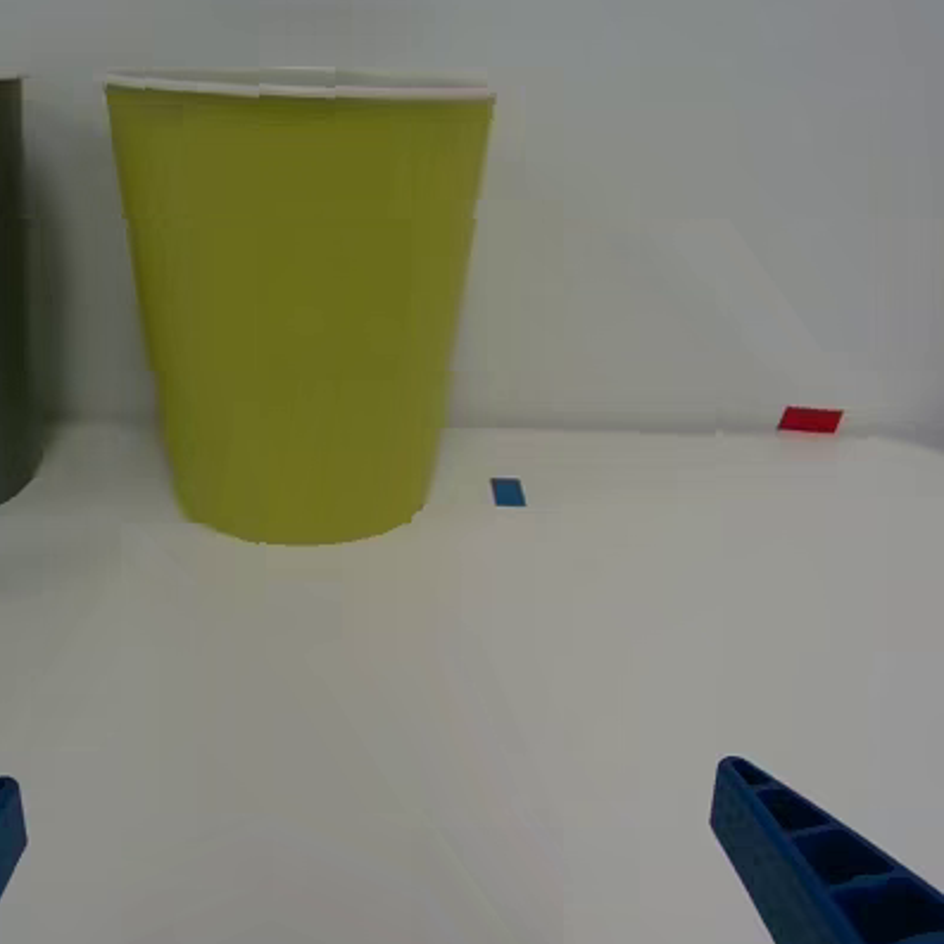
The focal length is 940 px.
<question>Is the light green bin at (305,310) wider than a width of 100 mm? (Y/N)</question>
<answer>Y.</answer>
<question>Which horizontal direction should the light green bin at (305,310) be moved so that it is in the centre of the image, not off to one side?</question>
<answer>right</answer>
